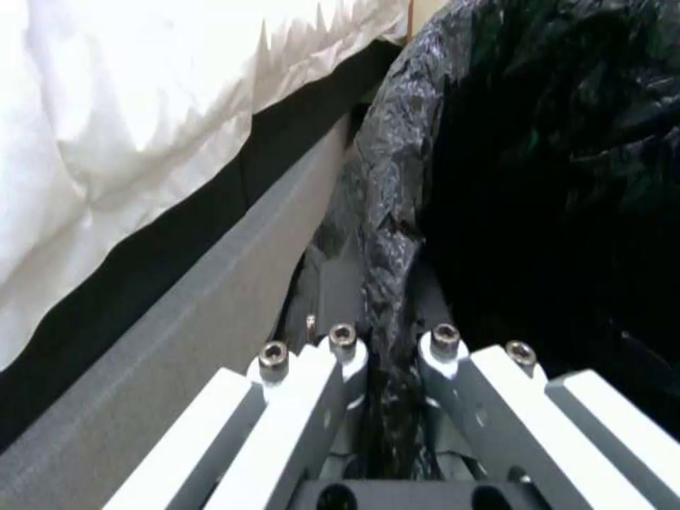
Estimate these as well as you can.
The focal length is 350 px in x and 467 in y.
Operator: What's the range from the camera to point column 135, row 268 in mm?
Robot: 382 millimetres
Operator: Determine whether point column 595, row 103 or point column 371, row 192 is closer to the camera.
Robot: Point column 371, row 192
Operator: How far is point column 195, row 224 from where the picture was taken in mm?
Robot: 456 millimetres
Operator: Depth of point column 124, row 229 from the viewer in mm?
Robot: 337 millimetres
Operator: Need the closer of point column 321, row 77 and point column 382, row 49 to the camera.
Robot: Point column 321, row 77
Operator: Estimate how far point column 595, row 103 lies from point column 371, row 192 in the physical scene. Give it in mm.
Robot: 135 millimetres
